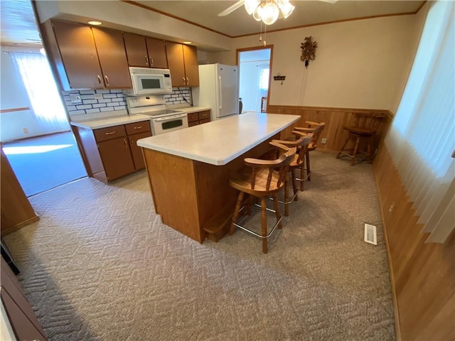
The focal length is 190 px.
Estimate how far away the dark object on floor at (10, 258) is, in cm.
147.2
